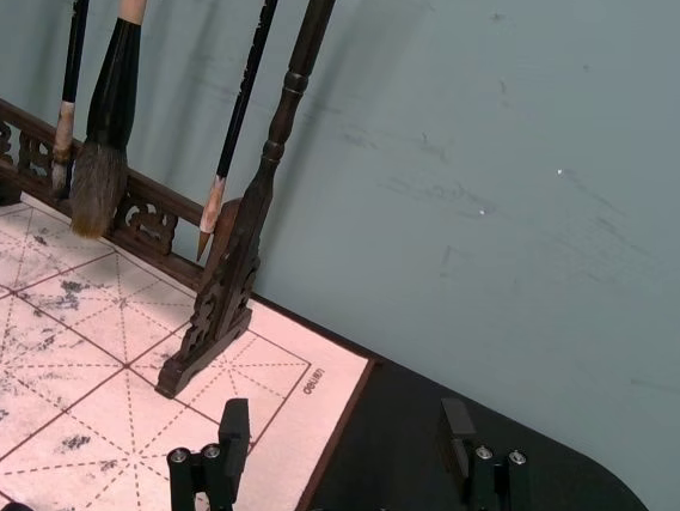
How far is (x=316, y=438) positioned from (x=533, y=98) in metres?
0.285

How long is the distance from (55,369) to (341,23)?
1.033ft

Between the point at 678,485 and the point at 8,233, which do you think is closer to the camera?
the point at 8,233

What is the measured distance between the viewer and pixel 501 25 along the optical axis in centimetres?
33.8

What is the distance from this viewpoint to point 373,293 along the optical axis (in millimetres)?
421

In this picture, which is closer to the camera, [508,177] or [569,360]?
[508,177]

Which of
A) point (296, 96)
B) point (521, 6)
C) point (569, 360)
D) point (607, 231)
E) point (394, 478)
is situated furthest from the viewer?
point (569, 360)

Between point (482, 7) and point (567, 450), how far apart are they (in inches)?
13.66

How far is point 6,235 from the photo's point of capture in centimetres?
37.4

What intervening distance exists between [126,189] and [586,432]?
0.423 metres

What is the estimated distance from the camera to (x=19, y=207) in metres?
0.415

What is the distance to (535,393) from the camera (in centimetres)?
41.2

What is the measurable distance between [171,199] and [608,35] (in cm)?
31.3

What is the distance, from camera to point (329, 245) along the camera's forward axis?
419 millimetres

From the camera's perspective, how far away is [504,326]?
0.402m

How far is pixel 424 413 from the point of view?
14.61 inches

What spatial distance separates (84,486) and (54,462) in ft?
0.069

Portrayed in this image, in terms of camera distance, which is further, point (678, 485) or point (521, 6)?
point (678, 485)

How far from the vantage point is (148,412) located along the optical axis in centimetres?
28.0

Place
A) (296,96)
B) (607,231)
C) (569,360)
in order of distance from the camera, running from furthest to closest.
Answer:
(569,360)
(607,231)
(296,96)

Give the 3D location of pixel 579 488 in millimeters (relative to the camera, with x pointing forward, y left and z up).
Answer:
(352, -178, -174)

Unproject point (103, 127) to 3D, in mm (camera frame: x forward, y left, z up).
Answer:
(280, 144, 78)

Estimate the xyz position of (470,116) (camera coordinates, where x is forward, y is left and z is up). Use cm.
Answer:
(36.1, -9.8, 10.5)
